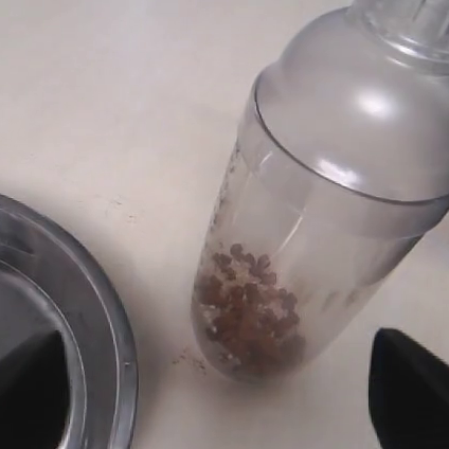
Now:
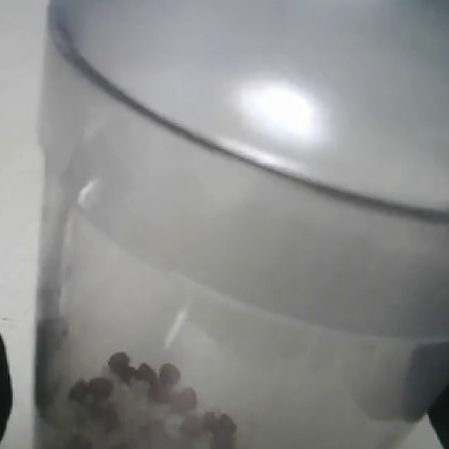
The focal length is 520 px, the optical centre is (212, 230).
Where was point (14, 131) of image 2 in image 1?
[93, 74]
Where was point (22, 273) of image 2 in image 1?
[132, 187]
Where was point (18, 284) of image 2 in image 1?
[131, 194]
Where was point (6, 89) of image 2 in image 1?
[76, 33]
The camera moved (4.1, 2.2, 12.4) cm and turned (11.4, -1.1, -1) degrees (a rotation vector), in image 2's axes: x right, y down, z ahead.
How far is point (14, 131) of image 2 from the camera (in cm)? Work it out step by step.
In image 1: (93, 74)
Lens distortion: small
Without the rotation = (93, 74) rotated by (-11.4, 1.1, 1) degrees = (110, 180)
Parallax in x = 110 - 14 = 96 px
Pixels from centre = 110 - 212 = -102 px
Depth = (focal length * move right - pixels from centre * move ahead) / parallax = (520 * 4.1 - (-102) * 12.4) / 96 = (2132 - (-1264.8)) / 96 = 3396.8 / 96 = 35.4 cm
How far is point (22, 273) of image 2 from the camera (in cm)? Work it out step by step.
In image 1: (132, 187)
Lens distortion: small
Without the rotation = (132, 187) rotated by (-11.4, 1.1, 1) degrees = (142, 290)
Parallax in x = 142 - 22 = 120 px
Pixels from centre = 142 - 212 = -70 px
Depth = (focal length * move right - pixels from centre * move ahead) / parallax = (520 * 4.1 - (-70) * 12.4) / 120 = (2132 - (-868)) / 120 = 3000 / 120 = 25.0 cm
